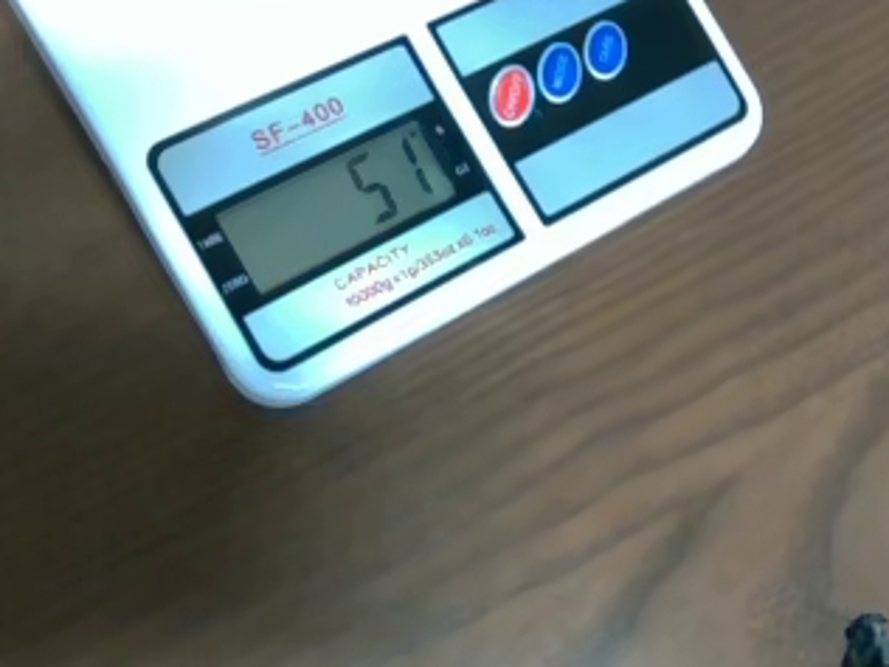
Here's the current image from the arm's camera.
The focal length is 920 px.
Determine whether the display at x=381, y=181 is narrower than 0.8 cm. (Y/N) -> N
